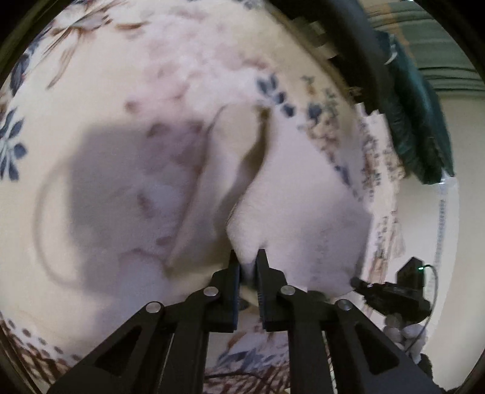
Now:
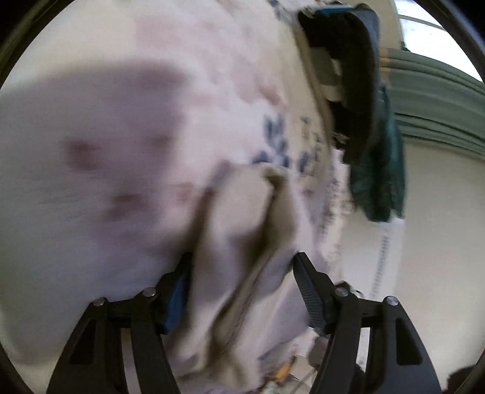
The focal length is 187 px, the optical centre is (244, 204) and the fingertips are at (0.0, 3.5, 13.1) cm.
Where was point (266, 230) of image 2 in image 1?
[263, 148]
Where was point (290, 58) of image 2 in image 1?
[274, 34]
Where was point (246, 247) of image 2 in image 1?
[245, 158]
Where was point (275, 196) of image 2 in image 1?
[265, 123]
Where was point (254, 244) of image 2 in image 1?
[253, 157]
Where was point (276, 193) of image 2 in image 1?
[266, 121]
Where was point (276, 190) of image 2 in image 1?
[266, 119]
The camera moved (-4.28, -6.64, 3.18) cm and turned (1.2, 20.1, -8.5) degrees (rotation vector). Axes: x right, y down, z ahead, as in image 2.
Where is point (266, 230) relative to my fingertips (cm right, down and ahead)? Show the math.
Same point in image 1: (263, 148)
Lens distortion: small
With the camera's turn undone = (263, 148) rotated by (-1.2, -20.1, 8.5) degrees = (205, 150)
Shift in y = 150 - 230 = -80 px
Pixels from centre = 150 - 204 = -54 px
Depth = (focal length * move down - pixels from centre * move ahead) / shift = (187 * (-6.64) - (-54) * 3.18) / (-80) = (-1241.68 - (-171.72)) / (-80) = -1069.96 / (-80) = 13.4 cm
Right of the camera = (x - centre x) * depth / focal length = (266 - 244) * 13.4 / 187 = 1.6 cm
Down from the camera = (y - centre y) * depth / focal length = (230 - 204) * 13.4 / 187 = 1.9 cm
From the fingertips = (right, down, depth) - fingertips = (1.6, 1.9, 13.4) - (0.0, 3.5, 13.1) = (1.6, -1.6, 0.3) cm
Between the fingers? maybe
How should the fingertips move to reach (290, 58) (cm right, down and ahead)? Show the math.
Same point in image 1: (274, 34)
Lens distortion: too large to triangulate
Estimated depth ≈ 15.0 cm
Right of the camera ≈ 5.0 cm
Down from the camera ≈ -15.7 cm
From the fingertips = (right, down, depth) - fingertips = (5.0, -15.7, 15.0) - (0.0, 3.5, 13.1) = (5.0, -19.2, 1.9) cm
Between the fingers? no
